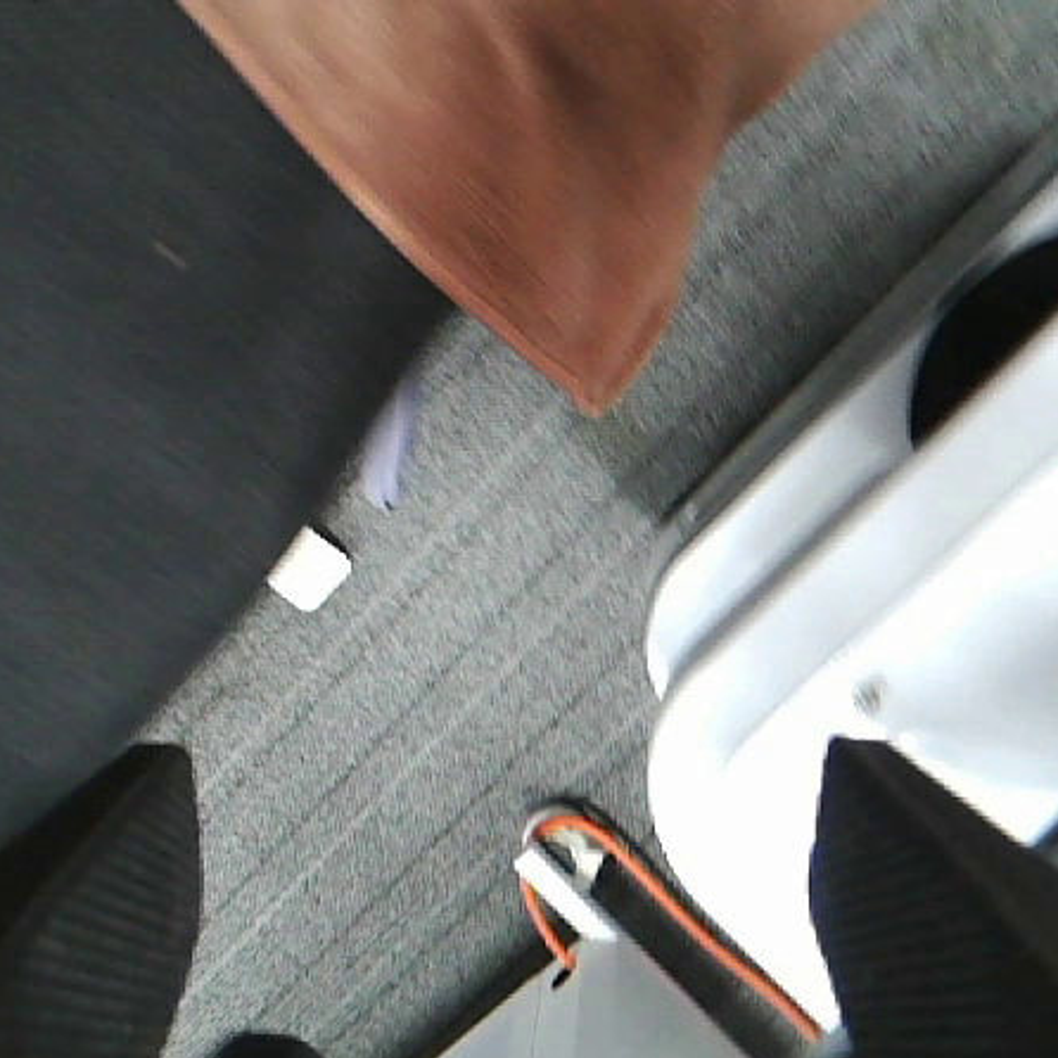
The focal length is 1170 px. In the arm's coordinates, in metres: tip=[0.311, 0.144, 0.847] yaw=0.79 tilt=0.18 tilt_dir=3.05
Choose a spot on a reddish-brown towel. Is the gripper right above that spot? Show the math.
Reddish-brown towel: at (532, 143)
Where the gripper would land: (558, 551)
Error right in the picture: about -0.008 m
Error up in the picture: about 0.076 m
Picture right, in the arm's axes = (cos(yaw), sin(yaw)) = (cos(0.79), sin(0.79)) = (0.704, 0.710)
Picture up, in the arm's axes = (-sin(yaw), cos(yaw)) = (-0.710, 0.704)
Move = error right * picture right + error up * picture up = -0.008 * (0.704, 0.710) + 0.076 * (-0.710, 0.704) = (-0.060, 0.048) m
Target = tip + move = (0.311, 0.144) + (-0.060, 0.048) = (0.251, 0.192) m
Distance to move = sqrt((-0.060)^2 + 0.048^2) = 0.077 m
Lined up (within 0.02 m)? 0.077 >= 0.02, so no
